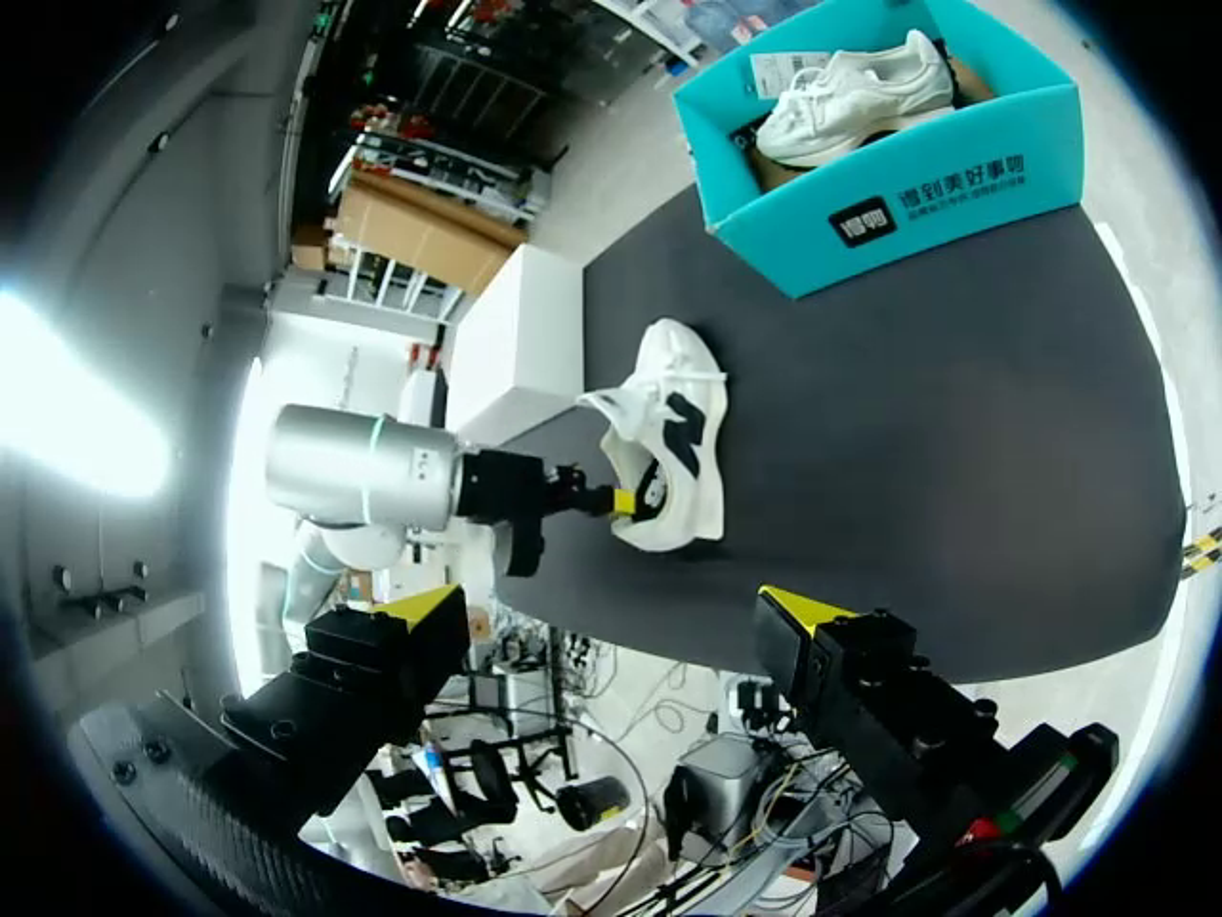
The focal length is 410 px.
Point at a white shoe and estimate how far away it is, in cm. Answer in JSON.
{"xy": [669, 409], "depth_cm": 44.5}
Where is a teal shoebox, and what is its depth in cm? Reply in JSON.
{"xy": [829, 228], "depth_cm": 28.0}
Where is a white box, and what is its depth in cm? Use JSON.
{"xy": [520, 348], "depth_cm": 63.7}
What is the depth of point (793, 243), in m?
0.309
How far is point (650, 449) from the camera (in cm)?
42.3
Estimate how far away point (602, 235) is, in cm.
225.1
